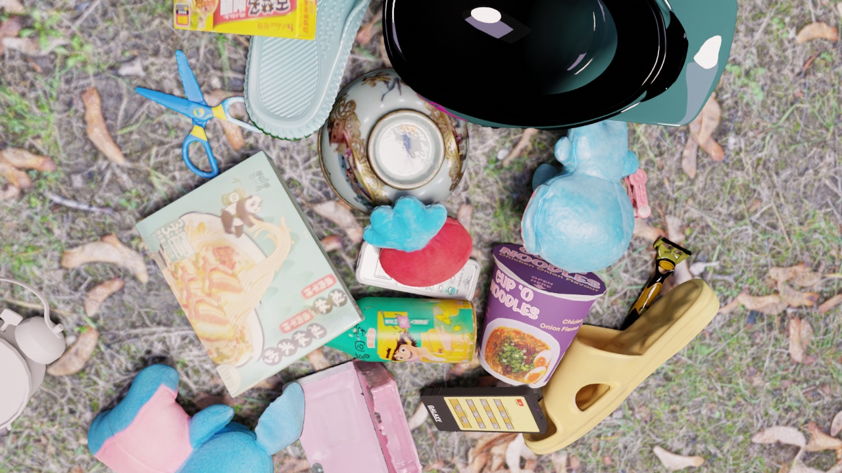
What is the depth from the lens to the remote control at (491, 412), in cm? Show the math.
Edges: (425, 406), (541, 409)
Actual span across the view ≈ 12.7 cm
Span in pixels = sqrt((541 - 425)^2 + (409 - 406)^2) = 116 px
Focal length ≈ 600 px
Distance from the camera = focal length * actual span / span in pixels = 600 * 12.7 / 116 = 65.7 cm
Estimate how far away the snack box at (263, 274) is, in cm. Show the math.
Edges: (198, 187), (299, 359)
Actual span across the view ≈ 19.5 cm
Span in pixels = sqrt((299 - 198)^2 + (359 - 187)^2) = 199 px
Distance from the camera = focal length * actual span / span in pixels = 600 * 19.5 / 199 = 58.8 cm
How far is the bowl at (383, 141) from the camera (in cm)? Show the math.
Edges: (317, 140), (468, 140)
Actual span across the view ≈ 14.8 cm
Span in pixels = 468 - 317 = 151 px
Distance from the camera = focal length * actual span / span in pixels = 600 * 14.8 / 151 = 58.8 cm
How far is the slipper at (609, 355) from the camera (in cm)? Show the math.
Edges: (524, 440), (700, 279)
Actual span across the view ≈ 26.4 cm
Span in pixels = sqrt((700 - 524)^2 + (440 - 279)^2) = 239 px
Distance from the camera = focal length * actual span / span in pixels = 600 * 26.4 / 239 = 66.3 cm
